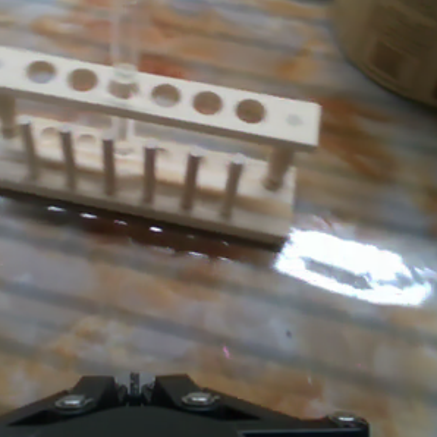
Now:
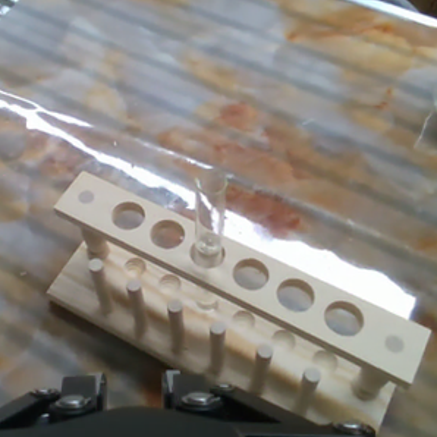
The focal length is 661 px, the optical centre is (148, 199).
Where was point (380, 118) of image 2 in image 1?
out of view
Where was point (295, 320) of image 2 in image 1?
[212, 121]
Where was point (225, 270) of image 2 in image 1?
[143, 97]
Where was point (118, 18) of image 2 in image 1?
out of view
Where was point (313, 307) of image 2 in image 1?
[224, 108]
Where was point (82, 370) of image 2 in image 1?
[26, 231]
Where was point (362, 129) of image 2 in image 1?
out of view
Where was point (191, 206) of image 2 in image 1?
hidden
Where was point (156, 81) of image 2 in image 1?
out of view
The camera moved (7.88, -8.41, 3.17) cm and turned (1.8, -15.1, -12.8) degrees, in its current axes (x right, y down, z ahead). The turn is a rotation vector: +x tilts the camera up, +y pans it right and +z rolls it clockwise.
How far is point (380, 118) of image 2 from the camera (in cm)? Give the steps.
In image 1: out of view, so can't triangulate
Estimated depth ≈ 56.7 cm
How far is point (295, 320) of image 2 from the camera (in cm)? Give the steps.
In image 1: (212, 121)
Lens distortion: small
Without the rotation = (212, 121) rotated by (-1.8, 15.1, 12.8) degrees = (410, 175)
Disparity in y = 175 - 320 = -145 px
Pixels from centre = 175 - 199 = -24 px
Depth = (focal length * move down - pixels from centre * move ahead) / disparity = (661 * (-8.41) - (-24) * 3.17) / (-145) = (-5559.01 - (-76.08)) / (-145) = -5482.93 / (-145) = 37.8 cm
